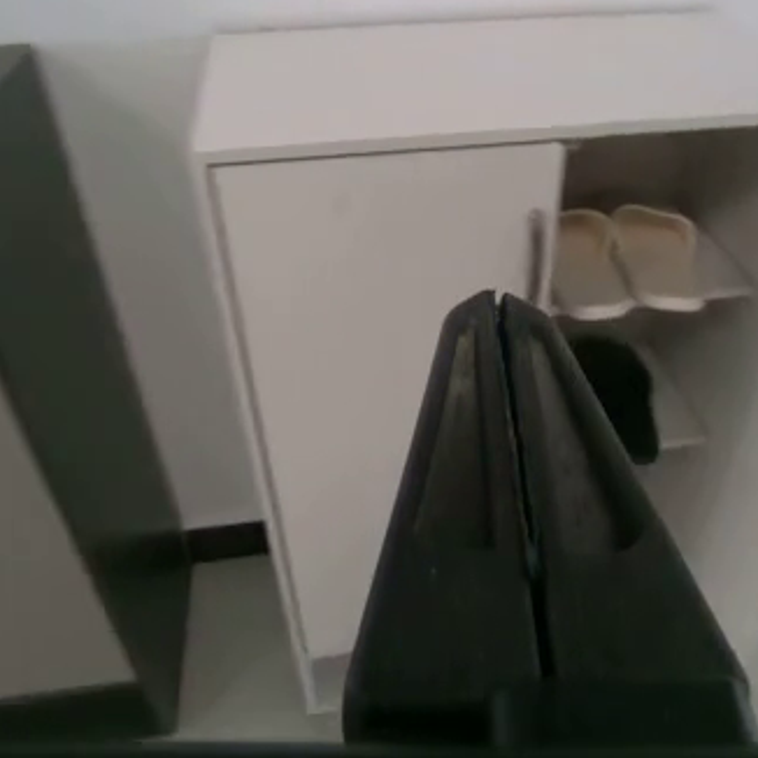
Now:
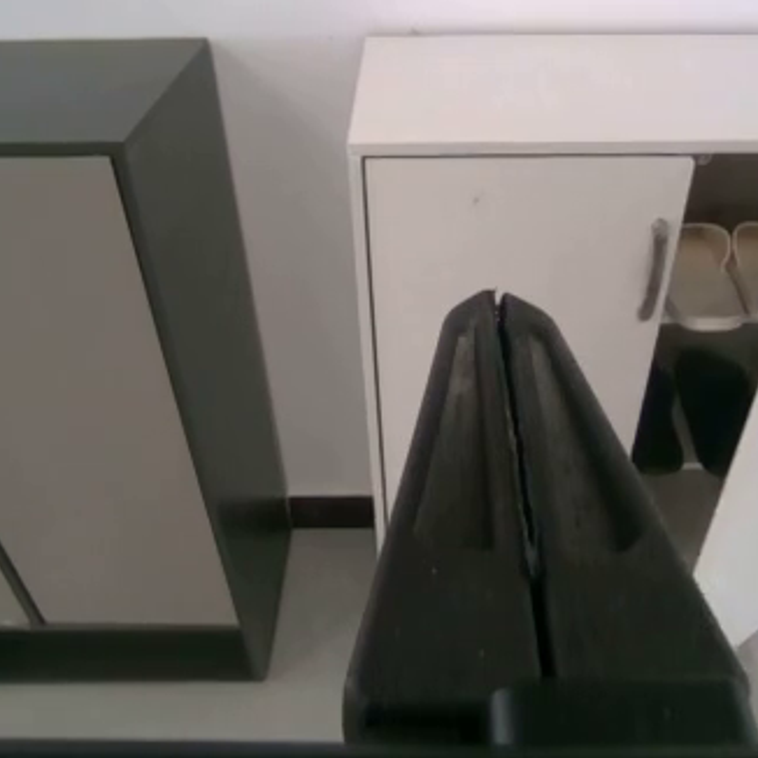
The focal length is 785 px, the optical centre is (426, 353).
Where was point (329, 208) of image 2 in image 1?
[191, 222]
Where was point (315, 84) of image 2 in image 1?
[160, 90]
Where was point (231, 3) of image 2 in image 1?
[54, 5]
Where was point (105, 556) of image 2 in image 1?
out of view
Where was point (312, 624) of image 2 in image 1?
[220, 665]
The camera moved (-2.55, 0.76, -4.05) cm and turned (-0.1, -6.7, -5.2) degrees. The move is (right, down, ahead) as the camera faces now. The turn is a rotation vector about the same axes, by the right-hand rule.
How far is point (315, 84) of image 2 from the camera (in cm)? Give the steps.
In image 1: (160, 90)
Lens distortion: small
Without the rotation = (160, 90) rotated by (0.1, 6.7, 5.2) degrees = (283, 78)
Parallax in x = 283 - 315 = -32 px
Pixels from centre = 283 - 426 = -143 px
Depth = (focal length * move right - pixels from centre * move ahead) / parallax = (785 * (-2.55) - (-143) * (-4.05)) / (-32) = (-2001.75 - 579.15) / (-32) = -2580.9 / (-32) = 80.7 cm
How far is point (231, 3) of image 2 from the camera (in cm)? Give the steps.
In image 1: (54, 5)
Lens distortion: small
Without the rotation = (54, 5) rotated by (0.1, 6.7, 5.2) degrees = (192, -8)
Parallax in x = 192 - 231 = -39 px
Pixels from centre = 192 - 426 = -234 px
Depth = (focal length * move right - pixels from centre * move ahead) / parallax = (785 * (-2.55) - (-234) * (-4.05)) / (-39) = (-2001.75 - 947.7) / (-39) = -2949.45 / (-39) = 75.6 cm
